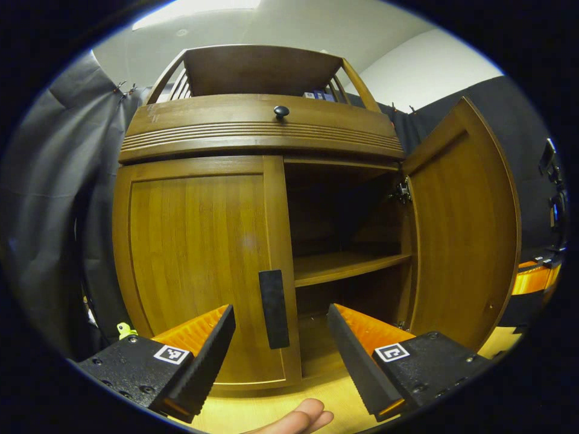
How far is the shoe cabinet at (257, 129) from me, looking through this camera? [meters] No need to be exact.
0.22 meters
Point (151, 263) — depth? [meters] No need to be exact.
0.16 meters
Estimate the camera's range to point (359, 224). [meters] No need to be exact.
0.53 meters
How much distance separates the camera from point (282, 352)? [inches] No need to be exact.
7 inches
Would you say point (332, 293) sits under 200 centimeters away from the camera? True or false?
True
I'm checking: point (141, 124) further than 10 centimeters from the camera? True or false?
True
